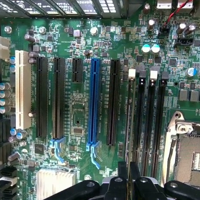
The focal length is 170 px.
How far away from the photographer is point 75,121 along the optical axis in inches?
7.75

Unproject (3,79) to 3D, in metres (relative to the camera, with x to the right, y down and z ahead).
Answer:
(-0.114, -0.024, 0.210)

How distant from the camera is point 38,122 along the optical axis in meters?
0.20

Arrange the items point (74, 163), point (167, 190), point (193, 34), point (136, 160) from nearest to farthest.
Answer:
point (167, 190)
point (193, 34)
point (136, 160)
point (74, 163)

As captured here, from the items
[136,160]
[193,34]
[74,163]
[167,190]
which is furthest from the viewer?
[74,163]

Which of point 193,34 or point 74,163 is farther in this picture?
point 74,163

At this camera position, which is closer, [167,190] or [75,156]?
[167,190]

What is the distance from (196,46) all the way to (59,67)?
14.2cm

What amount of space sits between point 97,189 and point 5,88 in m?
0.17

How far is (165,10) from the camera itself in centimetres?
15.3

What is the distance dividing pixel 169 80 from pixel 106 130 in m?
0.09

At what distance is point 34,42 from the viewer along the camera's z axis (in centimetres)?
19.8

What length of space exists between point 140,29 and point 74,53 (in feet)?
0.25

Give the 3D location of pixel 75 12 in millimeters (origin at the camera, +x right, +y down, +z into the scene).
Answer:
(-24, -89, 174)

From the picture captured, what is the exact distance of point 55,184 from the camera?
0.20 m

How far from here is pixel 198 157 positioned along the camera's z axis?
169 millimetres

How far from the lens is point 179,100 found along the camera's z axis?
0.17 m

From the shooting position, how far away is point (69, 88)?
195 mm

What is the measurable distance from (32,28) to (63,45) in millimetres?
41

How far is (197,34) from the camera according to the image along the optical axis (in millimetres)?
160

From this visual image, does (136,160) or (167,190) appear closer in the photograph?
(167,190)

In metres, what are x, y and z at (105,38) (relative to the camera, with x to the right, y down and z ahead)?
(0.007, -0.066, 0.180)

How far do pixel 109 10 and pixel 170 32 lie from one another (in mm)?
65
